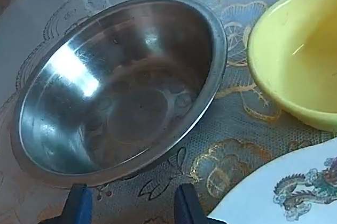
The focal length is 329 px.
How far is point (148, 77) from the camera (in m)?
0.284
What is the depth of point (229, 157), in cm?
20.8
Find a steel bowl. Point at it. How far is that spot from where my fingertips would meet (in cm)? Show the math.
Where the fingertips would meet: at (134, 194), depth ≈ 12.9 cm
Steel bowl: at (117, 83), depth ≈ 29.6 cm
Forward = object depth - fingertip depth = 29.6 - 12.9 = 16.7 cm
Right of the fingertips ≈ -1.4 cm
Down from the fingertips ≈ -5.5 cm
Straight-line distance = √(forward² + right² + down²) = √(16.7² + (-1.4)² + (-5.5)²) = 17.6 cm
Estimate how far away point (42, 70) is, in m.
0.282
